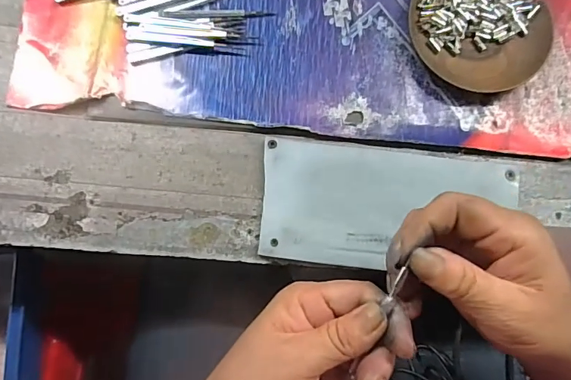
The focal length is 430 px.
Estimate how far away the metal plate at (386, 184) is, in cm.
33.5
